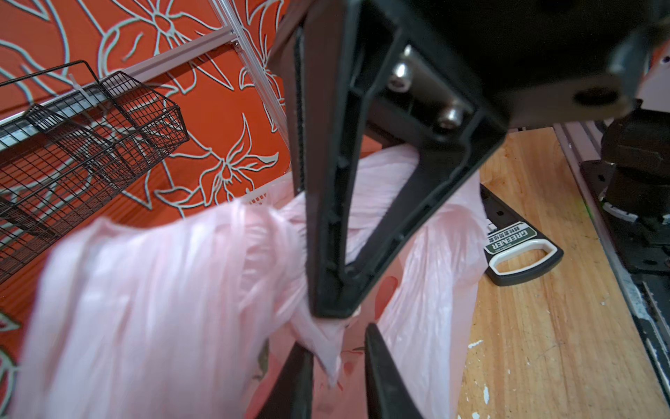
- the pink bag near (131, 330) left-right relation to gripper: left
